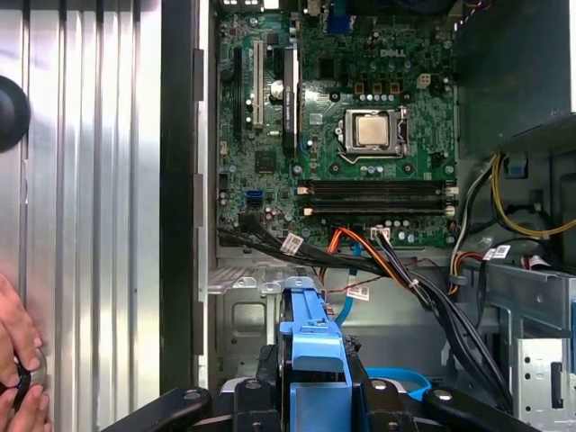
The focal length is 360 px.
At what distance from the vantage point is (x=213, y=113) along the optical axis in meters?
0.359

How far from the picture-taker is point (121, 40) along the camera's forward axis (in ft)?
1.257

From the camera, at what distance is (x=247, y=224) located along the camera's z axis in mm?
321

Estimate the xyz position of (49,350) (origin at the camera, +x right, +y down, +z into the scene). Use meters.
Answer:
(-0.254, 0.139, 0.377)

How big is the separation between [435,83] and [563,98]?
15.0 centimetres

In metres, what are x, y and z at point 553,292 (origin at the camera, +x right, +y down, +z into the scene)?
(0.177, 0.047, 0.233)

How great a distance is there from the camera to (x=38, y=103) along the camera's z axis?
0.381 metres

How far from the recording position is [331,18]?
35.4cm

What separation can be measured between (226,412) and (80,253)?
0.342m

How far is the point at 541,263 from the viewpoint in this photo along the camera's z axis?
302 millimetres

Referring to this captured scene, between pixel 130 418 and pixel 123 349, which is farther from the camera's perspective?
pixel 123 349

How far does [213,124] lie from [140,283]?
0.602 ft

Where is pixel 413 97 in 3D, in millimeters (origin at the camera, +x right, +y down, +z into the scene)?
(131, -127, 367)

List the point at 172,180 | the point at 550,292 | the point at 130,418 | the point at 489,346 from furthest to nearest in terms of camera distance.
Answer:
1. the point at 489,346
2. the point at 550,292
3. the point at 172,180
4. the point at 130,418

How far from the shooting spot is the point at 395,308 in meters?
0.380

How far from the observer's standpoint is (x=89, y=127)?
381 millimetres

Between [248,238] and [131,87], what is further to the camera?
[131,87]

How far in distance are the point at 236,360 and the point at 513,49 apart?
37.8cm

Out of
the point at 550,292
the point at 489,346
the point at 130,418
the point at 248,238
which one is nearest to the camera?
the point at 130,418

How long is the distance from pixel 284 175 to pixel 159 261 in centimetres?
18.7

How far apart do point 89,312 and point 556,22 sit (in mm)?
476

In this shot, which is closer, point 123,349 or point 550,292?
point 550,292

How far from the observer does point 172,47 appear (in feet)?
0.682
